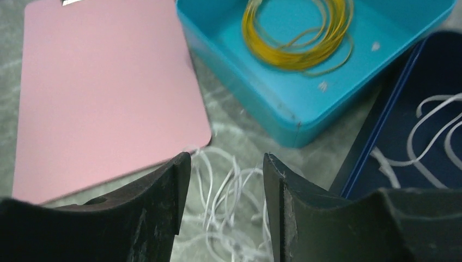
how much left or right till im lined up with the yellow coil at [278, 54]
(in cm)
right by 5 cm

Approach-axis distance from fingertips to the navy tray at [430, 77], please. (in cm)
10 cm

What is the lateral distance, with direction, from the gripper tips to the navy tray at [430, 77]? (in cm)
right by 19 cm

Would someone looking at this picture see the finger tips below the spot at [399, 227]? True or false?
false

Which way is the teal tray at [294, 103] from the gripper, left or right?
right

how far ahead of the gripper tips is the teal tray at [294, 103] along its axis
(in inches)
4 in

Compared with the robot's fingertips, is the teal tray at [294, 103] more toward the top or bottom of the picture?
top

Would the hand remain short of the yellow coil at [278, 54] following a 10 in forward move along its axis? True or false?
false

